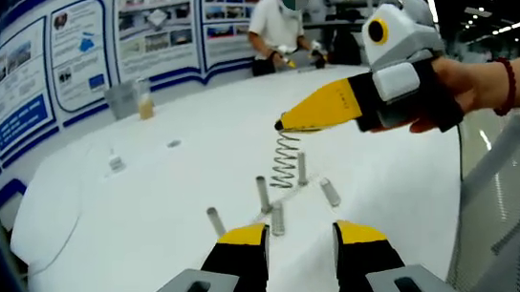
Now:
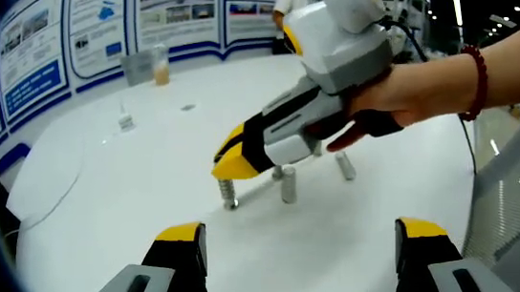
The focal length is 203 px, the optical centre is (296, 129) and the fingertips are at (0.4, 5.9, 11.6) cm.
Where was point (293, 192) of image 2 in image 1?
[281, 224]
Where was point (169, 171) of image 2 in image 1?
[165, 212]
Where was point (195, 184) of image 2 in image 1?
[192, 224]
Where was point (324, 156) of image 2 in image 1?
[309, 184]
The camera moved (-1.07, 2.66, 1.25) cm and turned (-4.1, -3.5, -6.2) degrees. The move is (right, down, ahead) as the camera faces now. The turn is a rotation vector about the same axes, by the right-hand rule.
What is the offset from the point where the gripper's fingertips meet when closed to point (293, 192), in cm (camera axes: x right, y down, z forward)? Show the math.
Match in image 1: (281, 224)
Lens distortion: too large to triangulate
Depth by eye ≈ 23.3 cm
Right of the camera ≈ -0.4 cm
Down from the camera ≈ 7.5 cm
From the fingertips = (right, down, depth) - fingertips = (-0.4, 7.5, 23.3) - (0.4, 5.9, 11.6) = (-0.8, 1.6, 11.7) cm
Between the fingers? no
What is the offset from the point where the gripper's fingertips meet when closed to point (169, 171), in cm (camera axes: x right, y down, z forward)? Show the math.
Match in image 1: (165, 212)
Lens distortion: too large to triangulate
Depth by eye ≈ 25.7 cm
Right of the camera ≈ -19.0 cm
Down from the camera ≈ 6.4 cm
From the fingertips = (right, down, depth) - fingertips = (-19.0, 6.4, 25.7) - (0.4, 5.9, 11.6) = (-19.4, 0.5, 14.1) cm
Between the fingers? no
